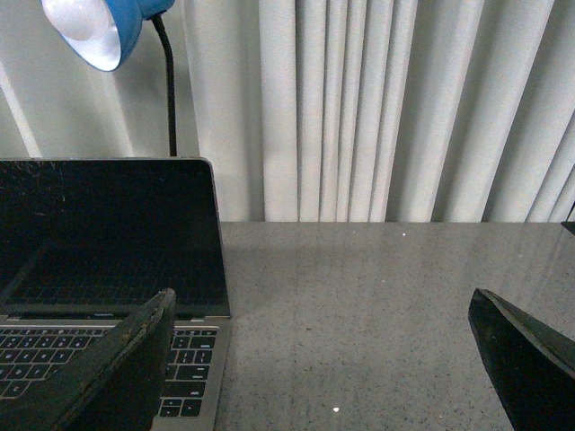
Please tell me whether the white pleated curtain near [377, 108] or the blue-shaded lamp near [94, 27] is farther from the camera.
white pleated curtain

What's the range from the camera to point [421, 286]? I need it in centimeters. Just the number.
48.6

Let me know whether point [307, 242] is farther from the camera than 33 centimetres. Reply YES or NO.
YES

What's the depth to point [416, 158]? I need it in centimeters. Just the number.
58.8

Which has more distance from the camera: point [318, 358] or point [552, 197]?
point [552, 197]

Depth reading at point [299, 51]? I need it in centimeters. Just the number.
47.7

